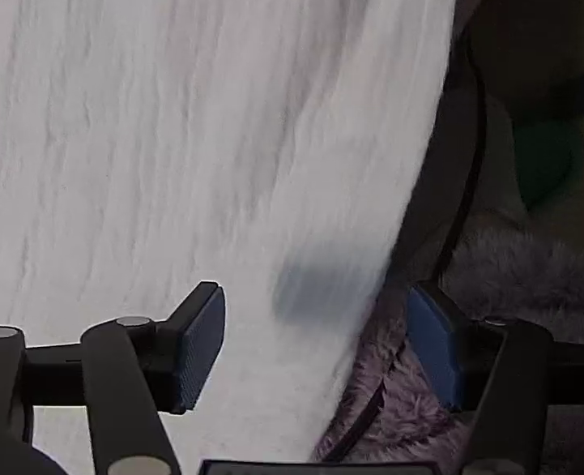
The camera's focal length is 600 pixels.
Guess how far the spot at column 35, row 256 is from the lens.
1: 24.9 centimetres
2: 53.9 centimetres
1

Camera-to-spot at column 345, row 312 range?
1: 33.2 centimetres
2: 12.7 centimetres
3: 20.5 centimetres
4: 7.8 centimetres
3

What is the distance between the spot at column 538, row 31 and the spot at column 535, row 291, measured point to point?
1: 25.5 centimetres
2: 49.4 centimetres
2

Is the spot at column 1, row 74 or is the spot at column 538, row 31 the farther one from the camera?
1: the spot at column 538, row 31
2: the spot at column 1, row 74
1

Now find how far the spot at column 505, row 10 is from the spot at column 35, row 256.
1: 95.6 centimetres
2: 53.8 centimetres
2

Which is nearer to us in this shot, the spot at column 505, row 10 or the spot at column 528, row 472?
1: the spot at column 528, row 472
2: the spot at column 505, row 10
1

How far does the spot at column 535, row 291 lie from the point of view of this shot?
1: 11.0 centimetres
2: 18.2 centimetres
2

